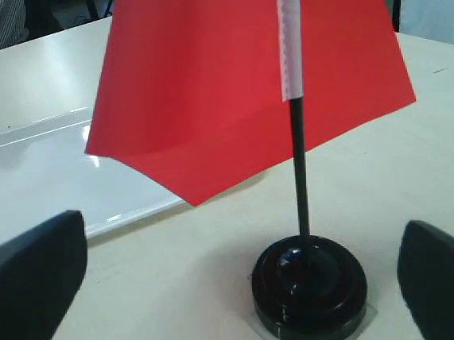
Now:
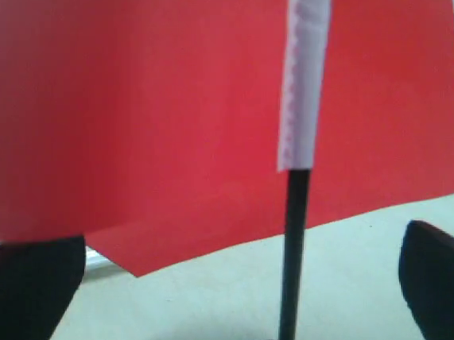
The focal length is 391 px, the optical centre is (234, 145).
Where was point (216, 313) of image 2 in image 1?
[254, 228]
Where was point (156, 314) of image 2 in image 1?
[210, 235]
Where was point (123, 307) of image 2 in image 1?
[186, 234]
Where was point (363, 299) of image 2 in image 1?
[361, 204]
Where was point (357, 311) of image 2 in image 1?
[357, 212]
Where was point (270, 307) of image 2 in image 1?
[292, 218]
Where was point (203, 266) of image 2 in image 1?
[238, 200]
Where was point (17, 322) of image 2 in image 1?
on the gripper
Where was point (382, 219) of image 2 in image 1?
[372, 147]
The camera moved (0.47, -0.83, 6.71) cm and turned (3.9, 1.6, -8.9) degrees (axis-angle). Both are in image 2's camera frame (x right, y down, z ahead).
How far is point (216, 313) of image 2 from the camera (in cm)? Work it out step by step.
In image 1: (254, 228)
Lens distortion: small
Without the rotation = (254, 228) rotated by (-3.9, -1.6, 8.9) degrees = (228, 257)
Shift in y = 257 - 313 = -56 px
Pixels from centre = 257 - 145 = 112 px
Depth = (focal length * move down - pixels from centre * move ahead) / shift = (391 * (-0.83) - 112 * 6.71) / (-56) = (-324.53 - 751.52) / (-56) = -1076.05 / (-56) = 19.2 cm
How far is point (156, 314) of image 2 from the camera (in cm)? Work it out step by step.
In image 1: (210, 235)
Lens distortion: small
Without the rotation = (210, 235) rotated by (-3.9, -1.6, 8.9) degrees = (183, 258)
Shift in y = 258 - 314 = -56 px
Pixels from centre = 258 - 145 = 113 px
Depth = (focal length * move down - pixels from centre * move ahead) / shift = (391 * (-0.83) - 113 * 6.71) / (-56) = (-324.53 - 758.23) / (-56) = -1082.76 / (-56) = 19.3 cm
